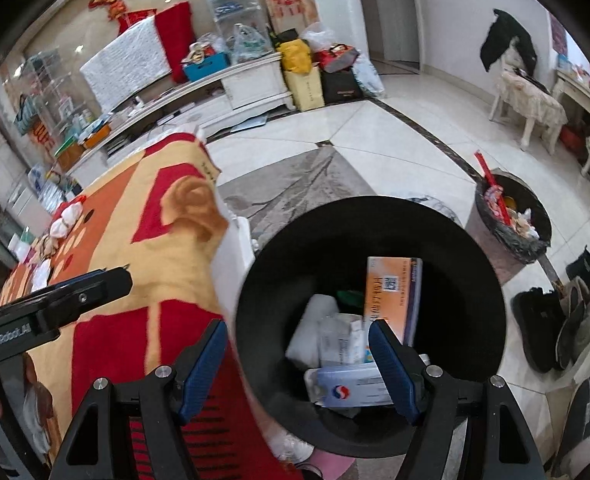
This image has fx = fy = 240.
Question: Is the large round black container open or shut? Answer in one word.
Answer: Open

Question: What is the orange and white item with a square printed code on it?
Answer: It is a box-shaped package.

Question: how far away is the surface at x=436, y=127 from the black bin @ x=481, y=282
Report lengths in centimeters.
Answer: 147.0

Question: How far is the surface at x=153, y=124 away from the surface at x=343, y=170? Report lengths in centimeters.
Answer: 152.7

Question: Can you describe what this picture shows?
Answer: A gripper reaches over a round black container holding boxes and packages, beside a colourful blanket in a cluttered room with a pale tiled floor.

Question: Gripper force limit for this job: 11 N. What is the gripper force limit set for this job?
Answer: 11 N

